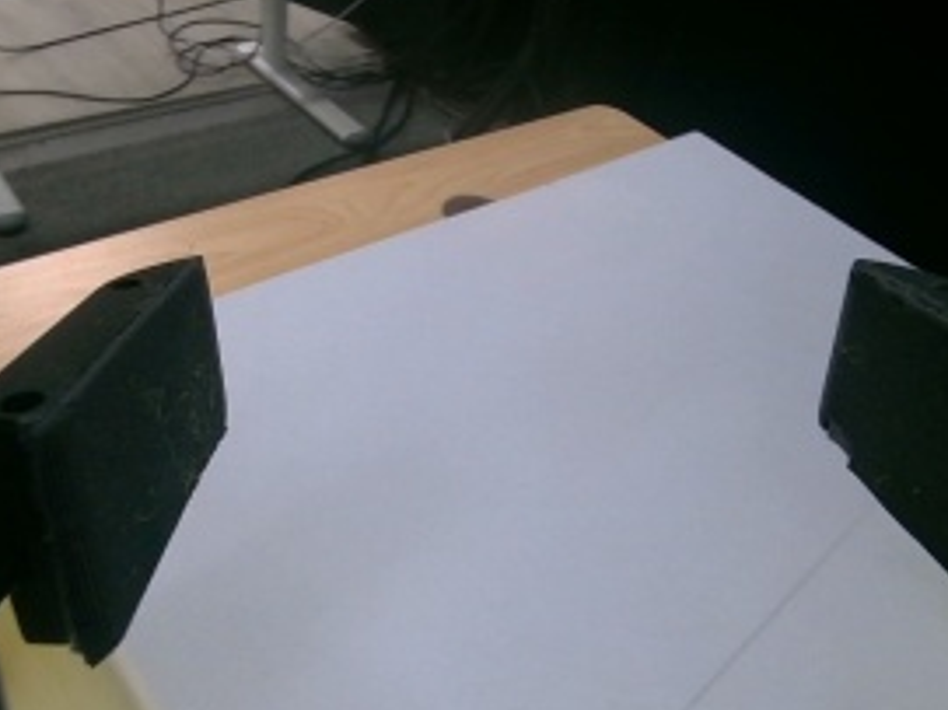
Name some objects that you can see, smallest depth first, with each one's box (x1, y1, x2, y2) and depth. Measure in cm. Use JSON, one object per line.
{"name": "black cable", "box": [290, 80, 416, 185], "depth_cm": 198.6}
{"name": "black cable", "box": [290, 59, 392, 91], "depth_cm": 206.2}

